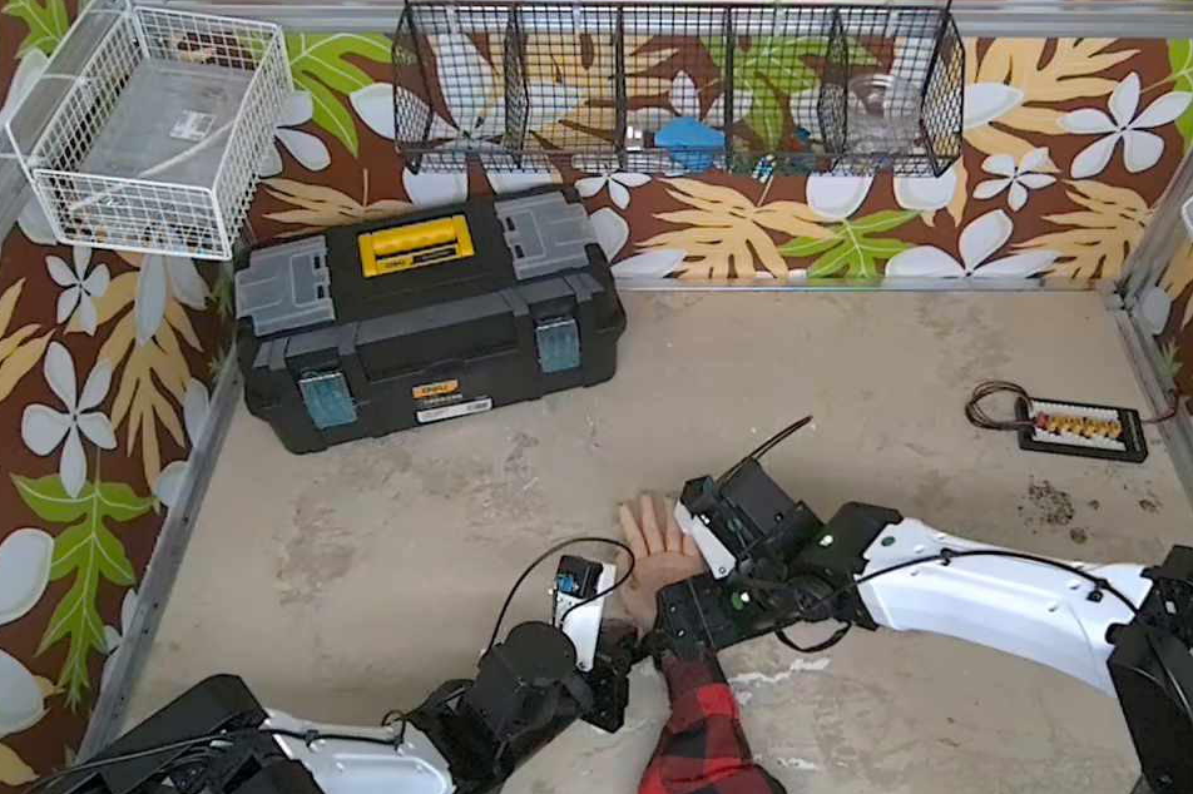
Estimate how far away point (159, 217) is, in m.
0.797
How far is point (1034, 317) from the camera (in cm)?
121.2
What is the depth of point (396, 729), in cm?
62.5
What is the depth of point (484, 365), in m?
1.013
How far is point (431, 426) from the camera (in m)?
1.082
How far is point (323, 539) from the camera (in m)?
0.998
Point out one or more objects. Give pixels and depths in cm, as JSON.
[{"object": "small black electronic board", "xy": [1063, 426], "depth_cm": 106.8}, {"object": "black toolbox", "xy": [389, 317], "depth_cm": 96.6}]
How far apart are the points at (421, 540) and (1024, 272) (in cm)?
87.6
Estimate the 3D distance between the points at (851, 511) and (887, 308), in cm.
60.1
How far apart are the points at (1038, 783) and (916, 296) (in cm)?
61.9
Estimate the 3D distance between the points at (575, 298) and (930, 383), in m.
0.462
